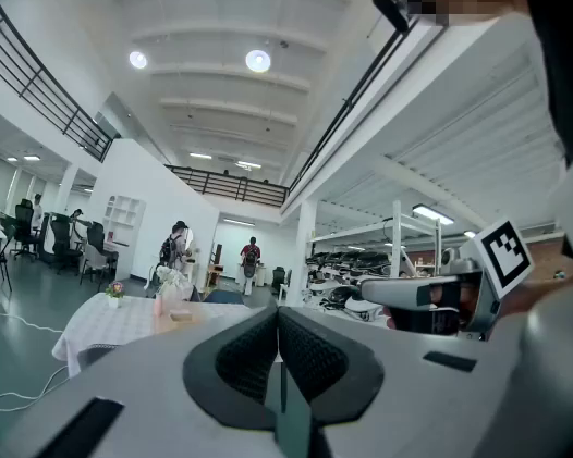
how far away is the container at (x=183, y=318) from the camera in this shot
Spell it out. -> seventy-eight centimetres
Give the depth of the spot at pixel (x=306, y=280) relative to the camera. Spell it out. -> two hundred ninety centimetres
distance from the spot at pixel (x=174, y=321) to the container at (x=183, y=318)? Spell it out. -> six centimetres
What's the depth to the spot at pixel (x=283, y=143)? Spell it out. -> six hundred ninety-three centimetres
Give me the depth of the spot at pixel (x=258, y=159). Spell it out. -> eight hundred twenty-five centimetres
closer to camera: the spot at pixel (x=178, y=112) or the spot at pixel (x=174, y=321)? -> the spot at pixel (x=174, y=321)
Say the depth of the spot at pixel (x=275, y=251). Spell it out. -> six hundred nineteen centimetres
